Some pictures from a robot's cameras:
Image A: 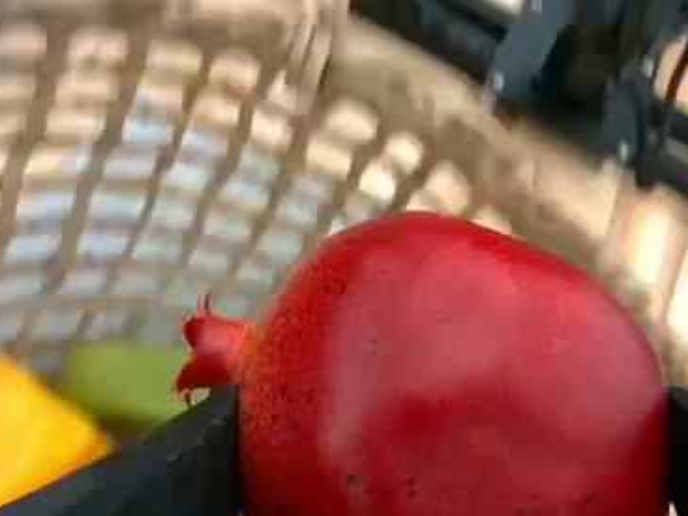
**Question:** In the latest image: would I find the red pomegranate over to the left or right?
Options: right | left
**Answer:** right

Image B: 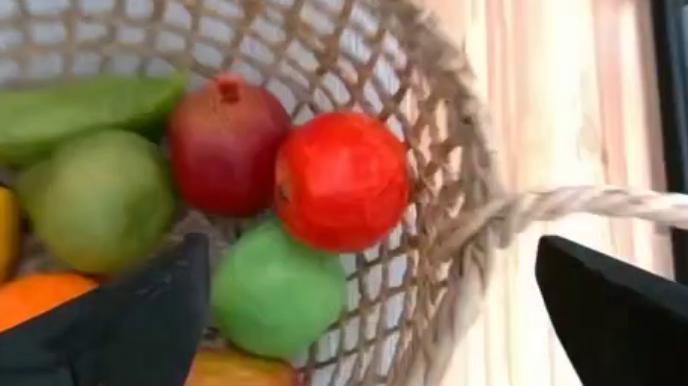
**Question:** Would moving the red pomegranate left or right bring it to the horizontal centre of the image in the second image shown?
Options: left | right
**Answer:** right

